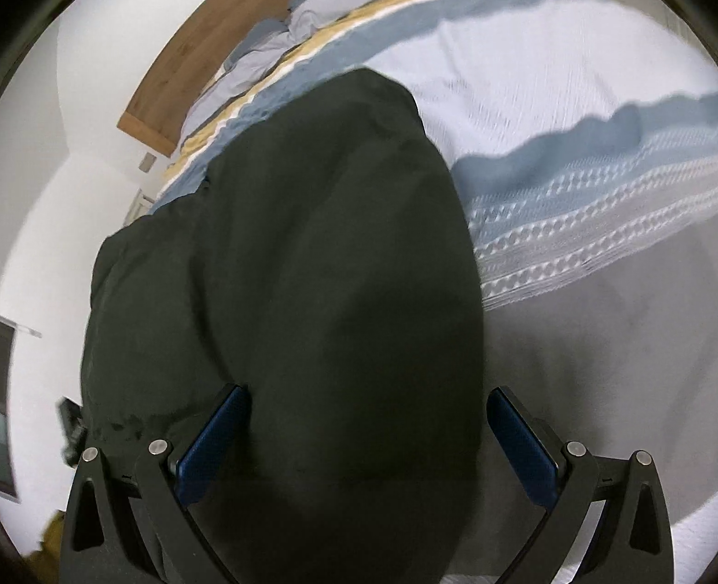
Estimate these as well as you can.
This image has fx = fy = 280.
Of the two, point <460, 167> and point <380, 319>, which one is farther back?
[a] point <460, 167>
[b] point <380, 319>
[a] point <460, 167>
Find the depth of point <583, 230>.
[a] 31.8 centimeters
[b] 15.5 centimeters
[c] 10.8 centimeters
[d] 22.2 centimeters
[c] 10.8 centimeters
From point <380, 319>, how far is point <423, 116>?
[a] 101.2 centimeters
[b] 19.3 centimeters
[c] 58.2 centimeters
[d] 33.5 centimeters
[b] 19.3 centimeters
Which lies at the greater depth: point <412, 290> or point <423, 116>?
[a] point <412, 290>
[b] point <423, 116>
[b] point <423, 116>
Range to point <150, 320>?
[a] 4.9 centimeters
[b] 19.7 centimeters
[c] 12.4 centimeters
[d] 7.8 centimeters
[c] 12.4 centimeters
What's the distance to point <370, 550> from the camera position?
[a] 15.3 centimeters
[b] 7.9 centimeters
[b] 7.9 centimeters
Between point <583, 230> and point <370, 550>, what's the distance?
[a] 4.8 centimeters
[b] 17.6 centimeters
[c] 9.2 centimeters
[b] 17.6 centimeters
